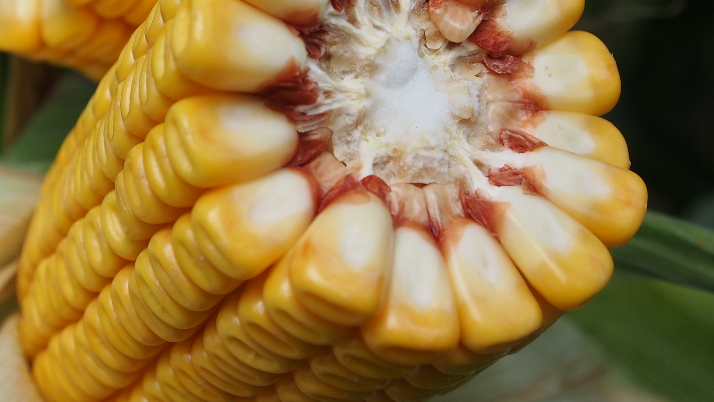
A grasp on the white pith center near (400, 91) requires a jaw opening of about 23 mm.
